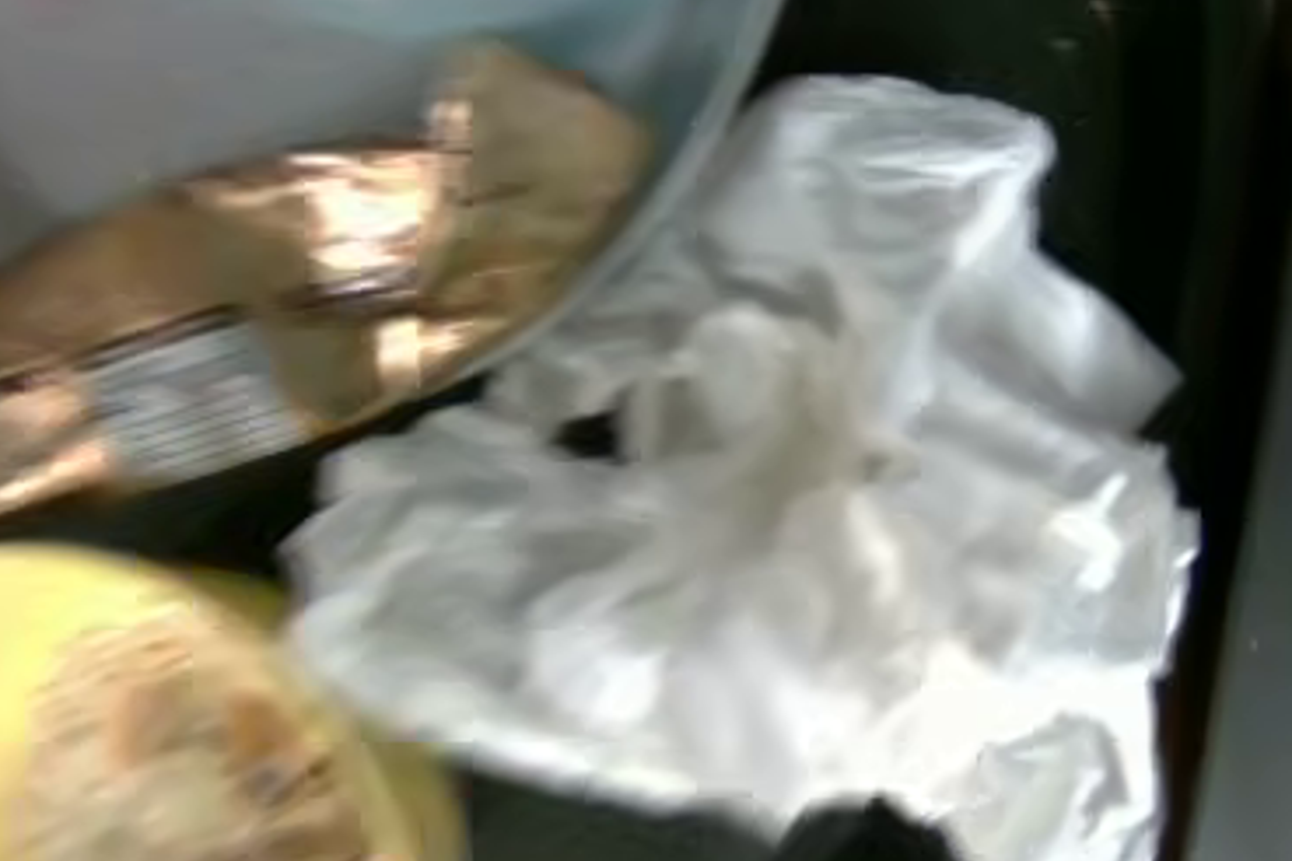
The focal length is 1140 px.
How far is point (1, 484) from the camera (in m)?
0.182
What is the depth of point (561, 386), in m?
0.174
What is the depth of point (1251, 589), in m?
0.179
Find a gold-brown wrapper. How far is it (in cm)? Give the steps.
Pixel: (295, 288)
Edges: (76, 228), (191, 475)
Apparent span = sqrt((191 - 76)**2 + (475 - 228)**2) = 272 px
True span ~ 4.3 cm
Depth = focal length * true span / apparent span = 1140 * 4.3 / 272 = 18.0 cm
